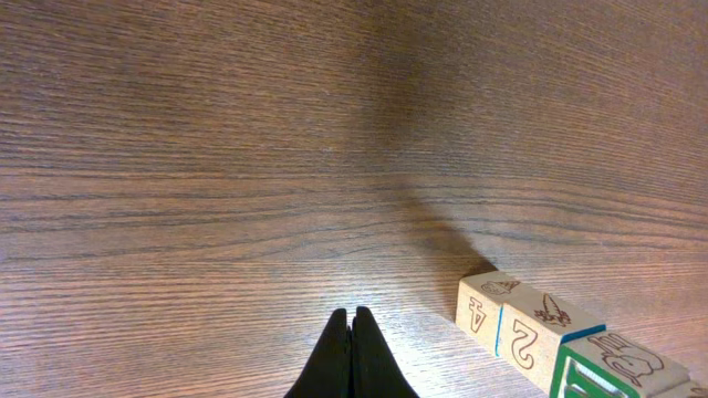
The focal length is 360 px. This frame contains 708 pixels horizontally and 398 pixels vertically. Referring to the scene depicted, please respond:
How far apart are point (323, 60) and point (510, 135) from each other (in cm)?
10.7

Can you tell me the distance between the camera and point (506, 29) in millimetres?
173

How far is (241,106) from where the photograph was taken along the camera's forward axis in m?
0.134

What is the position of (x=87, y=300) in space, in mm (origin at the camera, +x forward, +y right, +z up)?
(128, -96, -36)

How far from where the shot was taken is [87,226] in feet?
0.404

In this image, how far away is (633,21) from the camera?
0.207 m

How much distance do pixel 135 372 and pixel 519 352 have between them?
0.532ft

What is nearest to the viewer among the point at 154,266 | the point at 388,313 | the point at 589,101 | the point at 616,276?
the point at 154,266

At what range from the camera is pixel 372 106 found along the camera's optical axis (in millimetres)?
155

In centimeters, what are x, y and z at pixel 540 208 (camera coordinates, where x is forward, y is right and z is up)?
(21.0, 10.9, -0.5)

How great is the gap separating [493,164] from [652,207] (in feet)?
0.517

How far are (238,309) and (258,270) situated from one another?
18 mm

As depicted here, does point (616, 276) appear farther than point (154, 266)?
Yes

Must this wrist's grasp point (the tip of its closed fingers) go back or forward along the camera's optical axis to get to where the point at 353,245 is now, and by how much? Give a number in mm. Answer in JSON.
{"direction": "forward", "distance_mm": 70}

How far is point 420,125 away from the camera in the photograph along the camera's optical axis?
166 millimetres

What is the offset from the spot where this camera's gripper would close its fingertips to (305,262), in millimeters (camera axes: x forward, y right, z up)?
(63, -21, 6)

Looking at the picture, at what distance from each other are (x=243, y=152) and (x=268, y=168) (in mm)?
11

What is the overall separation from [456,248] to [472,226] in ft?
0.049

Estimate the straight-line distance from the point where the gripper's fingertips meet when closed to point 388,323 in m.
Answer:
0.095

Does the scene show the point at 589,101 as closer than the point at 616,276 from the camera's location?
Yes

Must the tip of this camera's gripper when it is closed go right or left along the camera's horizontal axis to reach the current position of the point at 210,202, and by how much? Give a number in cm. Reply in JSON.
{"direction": "left", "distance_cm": 5.4}

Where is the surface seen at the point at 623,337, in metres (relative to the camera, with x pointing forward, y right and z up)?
(0.147, 0.111, -0.057)

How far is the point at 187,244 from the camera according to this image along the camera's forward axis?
13.7 cm

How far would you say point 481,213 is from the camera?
7.58 inches

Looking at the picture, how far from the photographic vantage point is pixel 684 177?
26.3 cm

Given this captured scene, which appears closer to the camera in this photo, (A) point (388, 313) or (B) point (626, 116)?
(A) point (388, 313)

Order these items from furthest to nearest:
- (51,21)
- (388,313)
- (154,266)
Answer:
(388,313), (154,266), (51,21)
